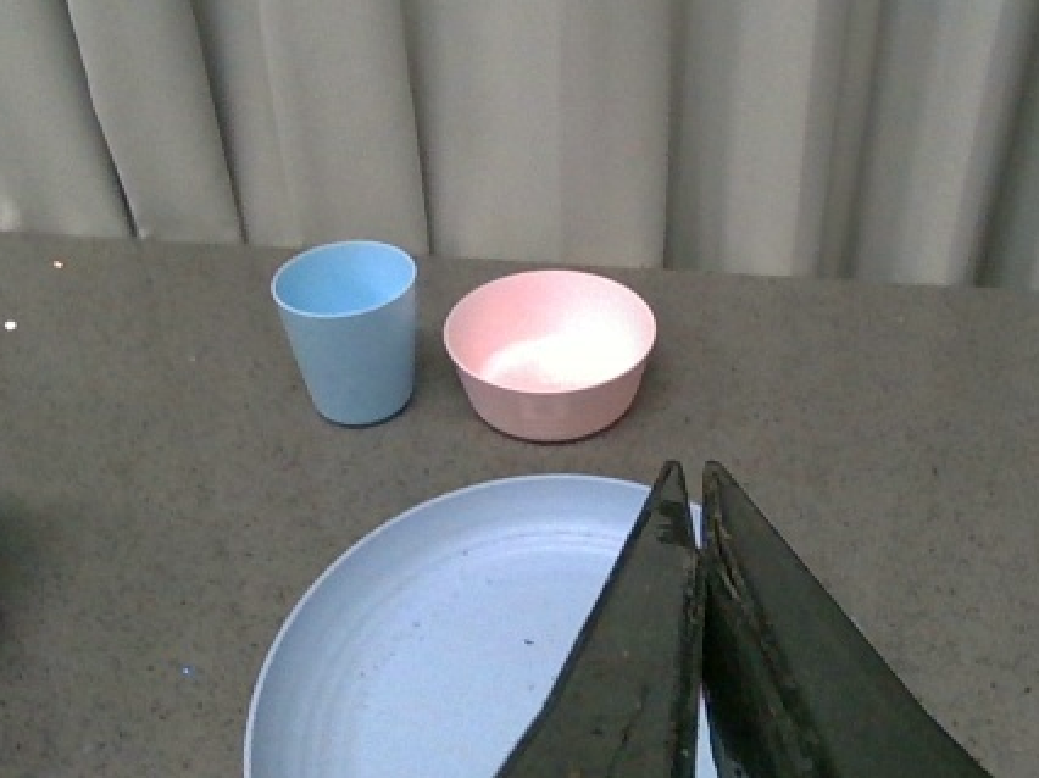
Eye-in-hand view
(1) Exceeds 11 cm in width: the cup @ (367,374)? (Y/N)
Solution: N.
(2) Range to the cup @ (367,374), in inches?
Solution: 21 in.
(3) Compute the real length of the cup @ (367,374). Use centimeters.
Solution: 10 cm.
